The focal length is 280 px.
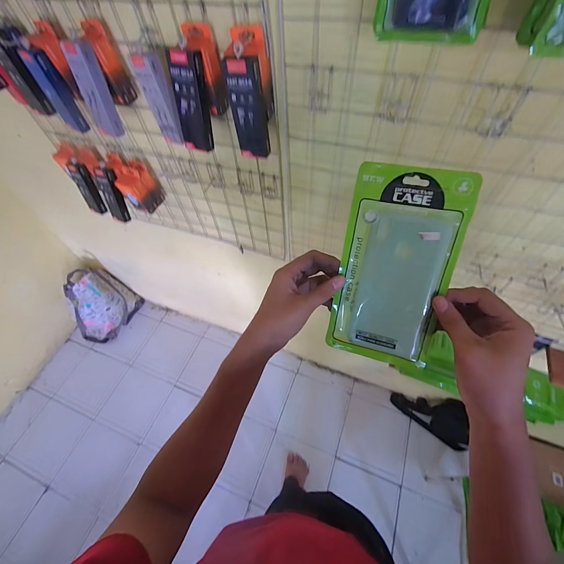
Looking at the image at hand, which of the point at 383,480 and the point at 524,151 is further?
the point at 383,480

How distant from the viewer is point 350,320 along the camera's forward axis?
1.078ft

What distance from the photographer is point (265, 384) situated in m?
1.468

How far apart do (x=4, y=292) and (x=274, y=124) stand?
1540mm

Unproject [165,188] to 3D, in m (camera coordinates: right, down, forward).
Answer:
(-0.337, -0.270, 0.817)

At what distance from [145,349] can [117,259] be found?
541 millimetres

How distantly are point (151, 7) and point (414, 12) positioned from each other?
1.356 feet

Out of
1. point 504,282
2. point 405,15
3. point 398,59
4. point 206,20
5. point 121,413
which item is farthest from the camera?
point 121,413

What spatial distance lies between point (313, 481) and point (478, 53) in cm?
147.1

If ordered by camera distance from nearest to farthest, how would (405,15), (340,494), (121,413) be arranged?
(405,15) < (340,494) < (121,413)

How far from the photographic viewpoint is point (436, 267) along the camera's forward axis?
0.290 metres

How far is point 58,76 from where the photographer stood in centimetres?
57.3

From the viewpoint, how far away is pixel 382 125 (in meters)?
0.468

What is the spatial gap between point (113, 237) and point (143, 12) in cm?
119.5

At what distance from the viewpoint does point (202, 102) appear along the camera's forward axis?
479 millimetres

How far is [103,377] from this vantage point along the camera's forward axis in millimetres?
1512

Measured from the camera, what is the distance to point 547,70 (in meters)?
0.368

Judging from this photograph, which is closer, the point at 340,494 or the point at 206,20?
the point at 206,20

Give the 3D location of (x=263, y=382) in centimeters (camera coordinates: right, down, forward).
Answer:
(-9.7, 52.4, 147.0)

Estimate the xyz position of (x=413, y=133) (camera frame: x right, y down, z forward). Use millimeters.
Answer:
(217, -246, 469)

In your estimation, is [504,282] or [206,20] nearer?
[206,20]

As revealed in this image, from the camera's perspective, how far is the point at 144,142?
0.710 metres

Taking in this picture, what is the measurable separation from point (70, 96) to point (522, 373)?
2.933 feet
